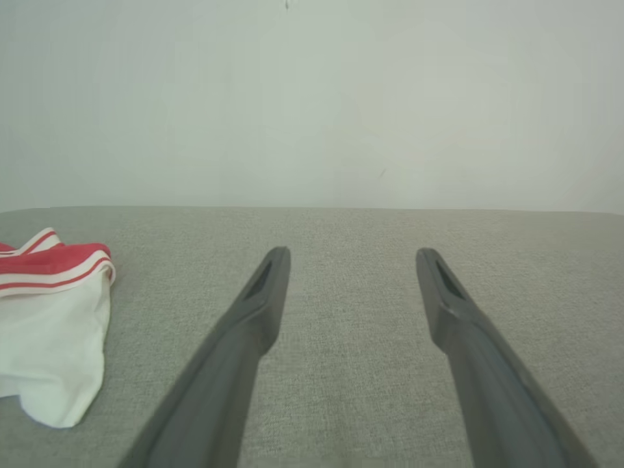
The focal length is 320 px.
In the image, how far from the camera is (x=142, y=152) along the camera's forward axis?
1.758ft

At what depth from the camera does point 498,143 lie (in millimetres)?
599

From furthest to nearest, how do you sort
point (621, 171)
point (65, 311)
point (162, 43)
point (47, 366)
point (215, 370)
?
point (621, 171)
point (162, 43)
point (65, 311)
point (47, 366)
point (215, 370)

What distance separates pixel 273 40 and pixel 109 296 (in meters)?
0.428

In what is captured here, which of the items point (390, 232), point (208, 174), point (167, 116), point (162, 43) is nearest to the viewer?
point (390, 232)

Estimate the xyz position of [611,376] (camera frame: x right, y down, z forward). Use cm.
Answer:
(21.8, 10.4, 19.7)

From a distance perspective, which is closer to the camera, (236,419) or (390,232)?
(236,419)

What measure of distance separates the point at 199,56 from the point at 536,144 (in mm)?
651

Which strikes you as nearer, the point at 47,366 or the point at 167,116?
the point at 47,366

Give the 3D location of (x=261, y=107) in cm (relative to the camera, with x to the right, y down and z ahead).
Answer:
(-8.1, -20.7, 52.6)

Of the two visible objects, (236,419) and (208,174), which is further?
(208,174)

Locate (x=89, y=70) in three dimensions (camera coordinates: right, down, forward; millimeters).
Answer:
(-322, -237, 477)

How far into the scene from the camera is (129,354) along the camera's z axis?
20.2 centimetres

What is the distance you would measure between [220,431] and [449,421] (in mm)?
164

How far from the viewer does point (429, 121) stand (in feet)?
1.859

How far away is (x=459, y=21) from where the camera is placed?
1.632 feet

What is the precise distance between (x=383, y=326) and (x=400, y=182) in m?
0.440

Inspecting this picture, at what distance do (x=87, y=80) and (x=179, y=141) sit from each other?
0.144m

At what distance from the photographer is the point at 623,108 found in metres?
0.593

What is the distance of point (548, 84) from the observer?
1.830 ft

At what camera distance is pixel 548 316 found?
244 millimetres

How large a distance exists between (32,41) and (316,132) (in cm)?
41.9

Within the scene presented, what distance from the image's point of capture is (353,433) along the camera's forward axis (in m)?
0.164
